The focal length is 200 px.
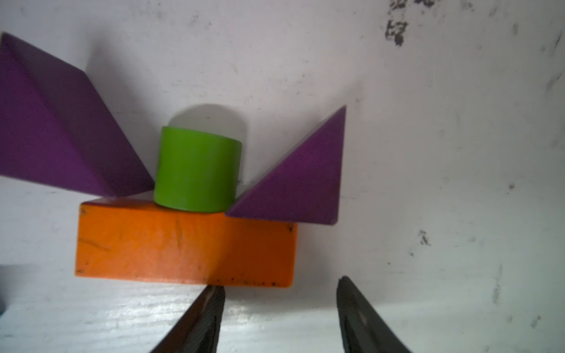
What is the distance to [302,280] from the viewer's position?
0.103 m

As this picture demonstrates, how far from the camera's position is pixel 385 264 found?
0.352 ft

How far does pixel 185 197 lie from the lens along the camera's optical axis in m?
0.081

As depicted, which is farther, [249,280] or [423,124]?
[423,124]

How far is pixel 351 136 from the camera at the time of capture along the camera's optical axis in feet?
0.337

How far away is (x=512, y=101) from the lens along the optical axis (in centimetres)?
11.0

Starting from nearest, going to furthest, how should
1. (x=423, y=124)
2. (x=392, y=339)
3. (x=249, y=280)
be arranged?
(x=392, y=339)
(x=249, y=280)
(x=423, y=124)

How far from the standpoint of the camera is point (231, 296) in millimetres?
99

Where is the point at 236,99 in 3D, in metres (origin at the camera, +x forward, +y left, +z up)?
(0.096, 0.021, 0.034)

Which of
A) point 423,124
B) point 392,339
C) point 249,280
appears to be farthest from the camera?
point 423,124

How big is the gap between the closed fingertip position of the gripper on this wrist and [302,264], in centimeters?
1.5

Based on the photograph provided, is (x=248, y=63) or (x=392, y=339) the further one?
(x=248, y=63)

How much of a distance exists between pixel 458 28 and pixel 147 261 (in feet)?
0.608

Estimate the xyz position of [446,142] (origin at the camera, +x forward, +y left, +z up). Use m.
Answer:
(0.108, -0.090, 0.016)

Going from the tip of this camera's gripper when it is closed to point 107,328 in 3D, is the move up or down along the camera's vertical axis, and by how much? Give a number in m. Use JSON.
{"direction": "down", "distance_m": 0.018}

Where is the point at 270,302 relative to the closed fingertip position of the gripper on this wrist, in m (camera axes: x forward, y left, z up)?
(0.006, 0.006, -0.010)

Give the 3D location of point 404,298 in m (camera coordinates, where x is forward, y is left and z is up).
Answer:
(0.109, -0.068, -0.064)

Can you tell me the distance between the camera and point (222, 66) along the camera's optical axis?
0.312 ft

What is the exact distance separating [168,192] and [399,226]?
0.115 m

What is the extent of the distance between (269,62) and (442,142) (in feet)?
0.328

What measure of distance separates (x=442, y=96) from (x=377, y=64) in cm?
4.0

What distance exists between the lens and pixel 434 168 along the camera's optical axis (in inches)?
4.24

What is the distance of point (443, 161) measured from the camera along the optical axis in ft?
0.354

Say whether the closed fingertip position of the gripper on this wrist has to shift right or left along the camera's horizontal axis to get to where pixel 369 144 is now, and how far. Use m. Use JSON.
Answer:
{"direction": "right", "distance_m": 0.046}

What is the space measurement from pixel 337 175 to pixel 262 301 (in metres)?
0.073

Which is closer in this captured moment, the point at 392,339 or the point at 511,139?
the point at 392,339

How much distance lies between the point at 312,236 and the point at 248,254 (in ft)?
0.115
